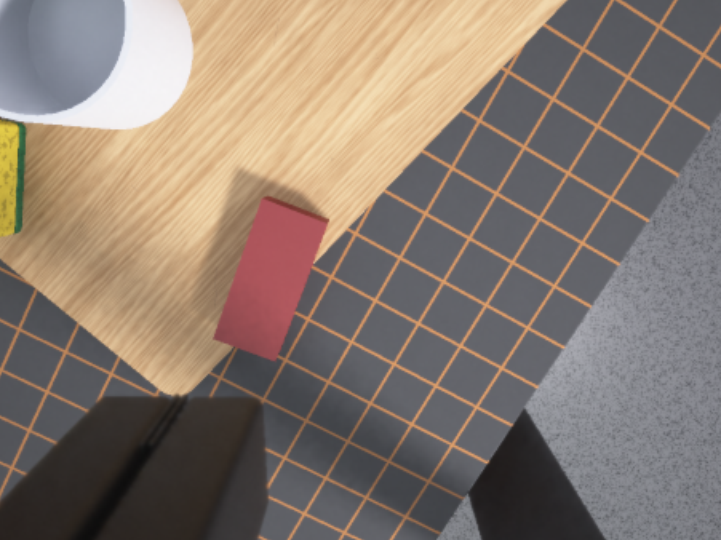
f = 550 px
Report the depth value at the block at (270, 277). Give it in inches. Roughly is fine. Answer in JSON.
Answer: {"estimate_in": 13}
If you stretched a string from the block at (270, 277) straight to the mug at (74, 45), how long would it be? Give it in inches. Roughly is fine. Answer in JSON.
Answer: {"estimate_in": 7}
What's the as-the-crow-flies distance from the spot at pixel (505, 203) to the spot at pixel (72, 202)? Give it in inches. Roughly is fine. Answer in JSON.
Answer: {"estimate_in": 10}
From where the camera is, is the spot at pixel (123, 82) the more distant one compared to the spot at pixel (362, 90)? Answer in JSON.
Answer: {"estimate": false}
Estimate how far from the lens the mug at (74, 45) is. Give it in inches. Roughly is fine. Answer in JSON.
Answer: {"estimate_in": 12}
